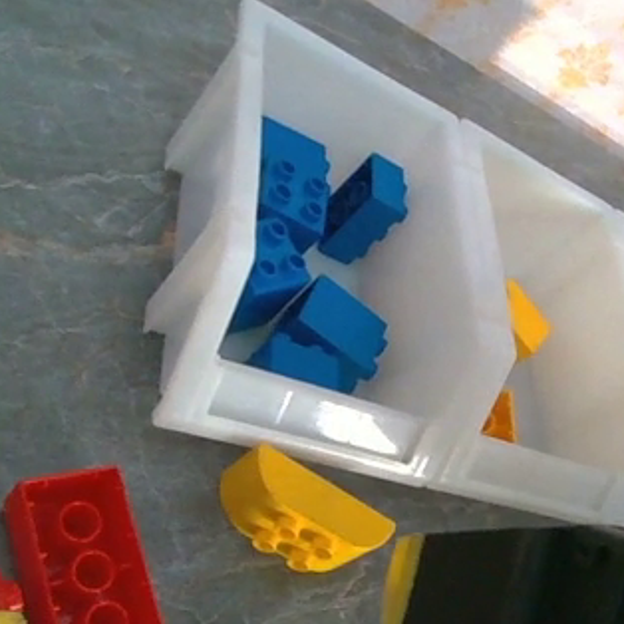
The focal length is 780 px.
Q: If the robot finishes with the blue lego at <368, 203> and moves on to the red lego at <90, 605>, is its sideways motion in the image to the left or right?
A: left
Q: Which would a vertical shutter slit moving right-to-left across the frame expose last, the red lego at <90, 605> or the blue lego at <368, 203>?
A: the red lego
Q: With a depth crop keeping only points farther than some threshold, which of the blue lego at <368, 203> or the red lego at <90, 605> could be kept while the other is removed?
A: the blue lego
Q: In a depth visualization where nearer surfaces are drawn brighter, which would appear brighter, the blue lego at <368, 203> or the red lego at <90, 605>?
A: the red lego
